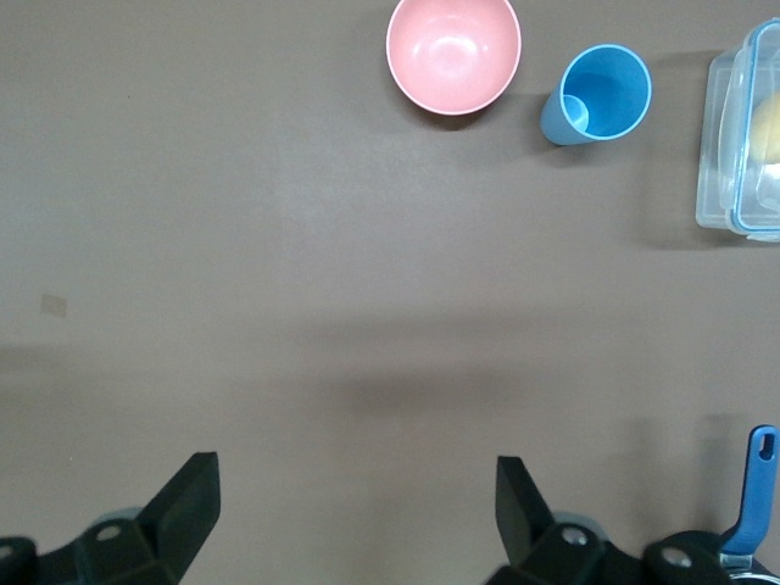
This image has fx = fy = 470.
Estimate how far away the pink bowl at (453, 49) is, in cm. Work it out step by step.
True span ~ 13.4 cm
Edge pixels: (388, 57), (519, 57)
Apparent span = 519 - 388 = 131 px
Depth = focal length * true span / apparent span = 470 * 13.4 / 131 = 48.1 cm
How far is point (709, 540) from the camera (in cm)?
57.3
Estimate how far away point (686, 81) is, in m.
0.522
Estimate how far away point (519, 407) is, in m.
0.572
